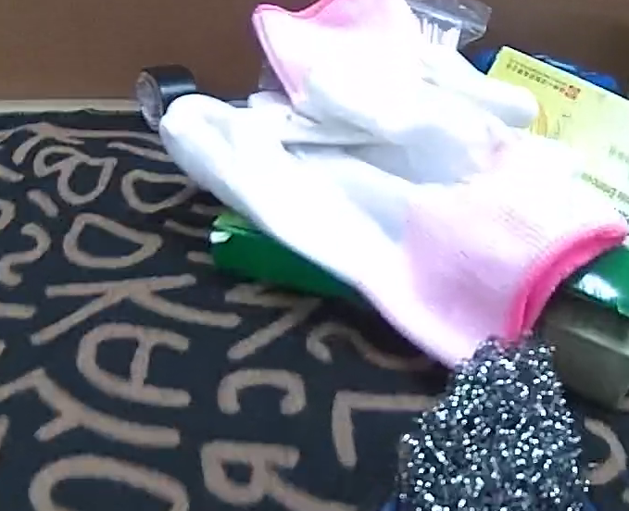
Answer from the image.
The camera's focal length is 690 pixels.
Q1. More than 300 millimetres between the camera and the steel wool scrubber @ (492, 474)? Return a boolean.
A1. False

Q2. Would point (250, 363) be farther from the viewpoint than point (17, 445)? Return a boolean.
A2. True

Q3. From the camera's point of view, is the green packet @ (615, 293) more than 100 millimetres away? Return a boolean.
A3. True

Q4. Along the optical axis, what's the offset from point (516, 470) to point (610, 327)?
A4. 70 millimetres more distance.

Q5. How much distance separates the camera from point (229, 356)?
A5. The camera is 210 millimetres from point (229, 356).

